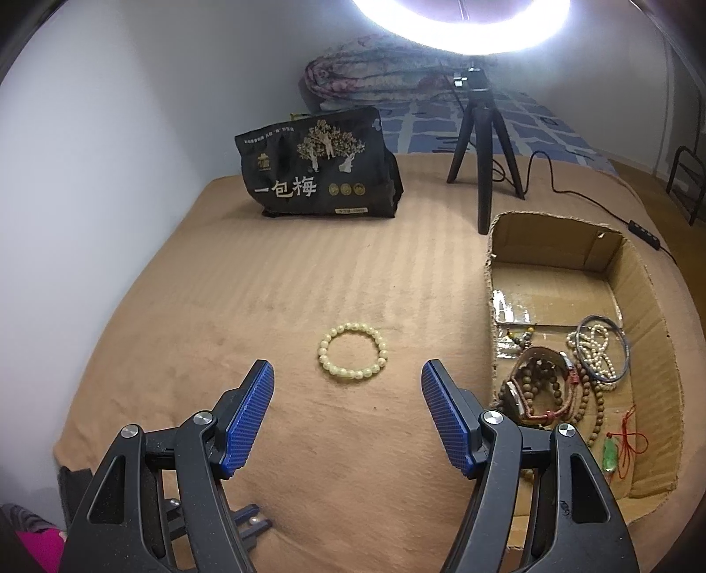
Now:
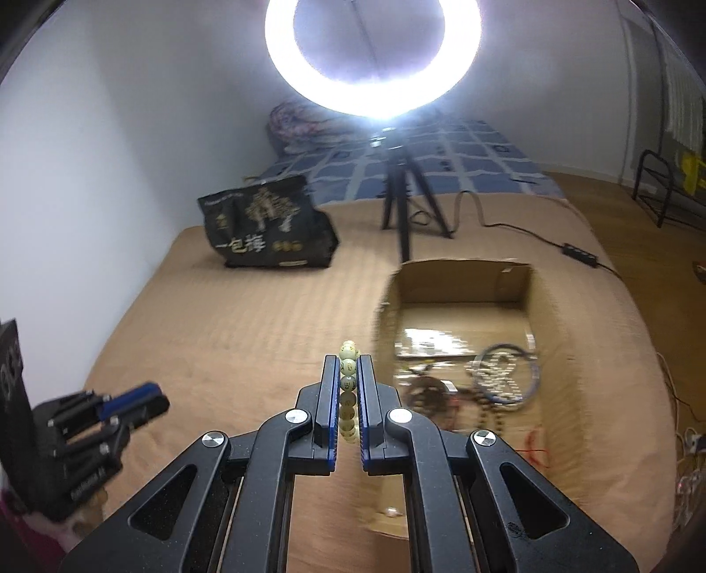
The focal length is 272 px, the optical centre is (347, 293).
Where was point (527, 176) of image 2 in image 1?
[581, 151]
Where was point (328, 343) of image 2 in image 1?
[407, 303]
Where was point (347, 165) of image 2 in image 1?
[393, 121]
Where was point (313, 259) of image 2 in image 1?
[378, 206]
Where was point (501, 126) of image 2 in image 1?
[541, 101]
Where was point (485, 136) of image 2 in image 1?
[531, 107]
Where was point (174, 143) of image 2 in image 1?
[202, 90]
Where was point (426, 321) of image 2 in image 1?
[519, 284]
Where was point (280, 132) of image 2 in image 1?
[316, 87]
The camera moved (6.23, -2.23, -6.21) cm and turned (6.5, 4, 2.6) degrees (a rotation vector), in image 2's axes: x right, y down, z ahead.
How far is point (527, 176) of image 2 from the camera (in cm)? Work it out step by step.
Match in image 1: (581, 151)
Lens distortion: too large to triangulate
Estimated depth ≈ 55.9 cm
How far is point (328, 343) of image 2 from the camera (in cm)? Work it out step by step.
Match in image 1: (407, 303)
Lens distortion: small
Corrected for the turn = (407, 303) rotated by (-6.5, -4, -2.6) degrees = (389, 332)
Parallax in x = 389 − 328 = 61 px
Pixels from centre = 389 − 347 = 42 px
Depth = (focal length × move right − pixels from centre × move ahead) ÷ parallax = (272 × 6.23 − 42 × (-6.21)) ÷ 61 = (1694.56 − (-260.82)) ÷ 61 = 1955.38 ÷ 61 = 32.1 cm
